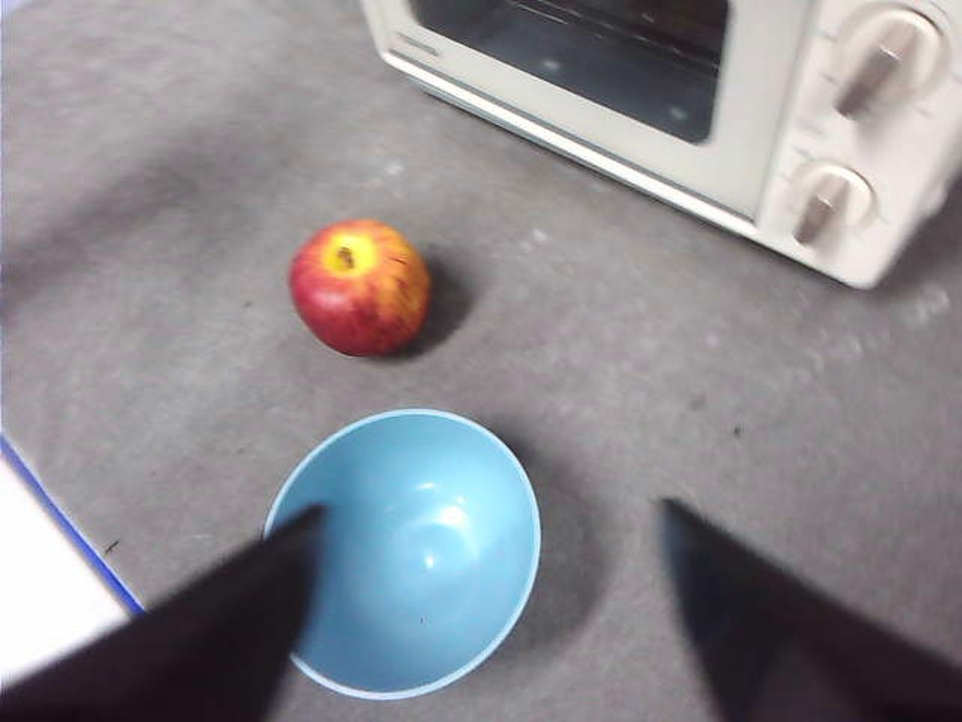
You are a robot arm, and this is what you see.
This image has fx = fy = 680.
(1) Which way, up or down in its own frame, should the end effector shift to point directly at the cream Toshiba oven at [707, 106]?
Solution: Up
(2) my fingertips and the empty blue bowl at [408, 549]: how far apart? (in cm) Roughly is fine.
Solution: 22 cm
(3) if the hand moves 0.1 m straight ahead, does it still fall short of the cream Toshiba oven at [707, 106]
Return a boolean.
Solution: True
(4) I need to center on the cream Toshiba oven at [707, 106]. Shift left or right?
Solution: Right
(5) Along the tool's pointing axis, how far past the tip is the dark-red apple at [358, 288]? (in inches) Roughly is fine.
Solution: 9 in
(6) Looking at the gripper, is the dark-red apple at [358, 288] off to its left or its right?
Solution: Left
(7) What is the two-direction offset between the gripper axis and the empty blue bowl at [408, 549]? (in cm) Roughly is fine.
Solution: Left: 4 cm; down: 14 cm
